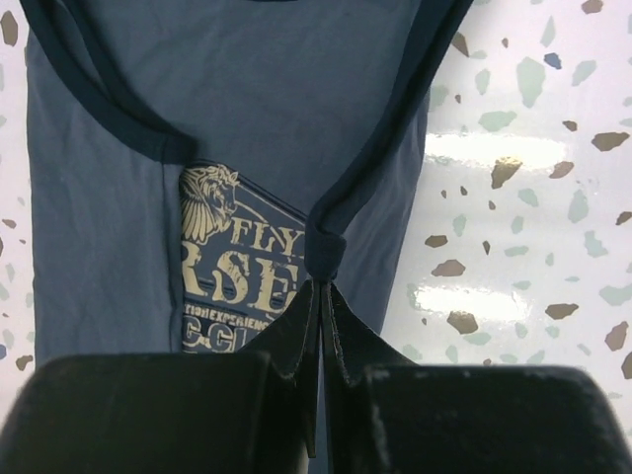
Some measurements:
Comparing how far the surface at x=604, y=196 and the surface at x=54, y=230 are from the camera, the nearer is the surface at x=604, y=196.
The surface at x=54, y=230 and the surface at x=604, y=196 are 0.368 m apart.
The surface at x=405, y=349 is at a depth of 0.269 m.
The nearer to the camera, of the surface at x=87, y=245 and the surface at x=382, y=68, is the surface at x=382, y=68.
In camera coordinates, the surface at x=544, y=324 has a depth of 0.253 m.
